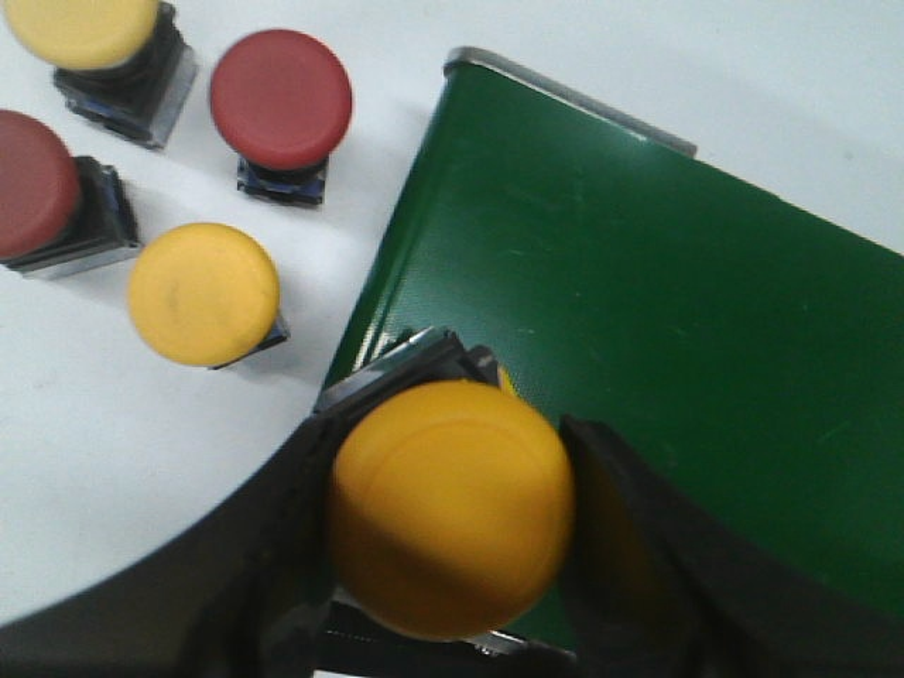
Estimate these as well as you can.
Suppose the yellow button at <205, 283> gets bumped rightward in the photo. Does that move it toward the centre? Yes.
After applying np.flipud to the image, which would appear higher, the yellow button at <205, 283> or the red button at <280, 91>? The yellow button.
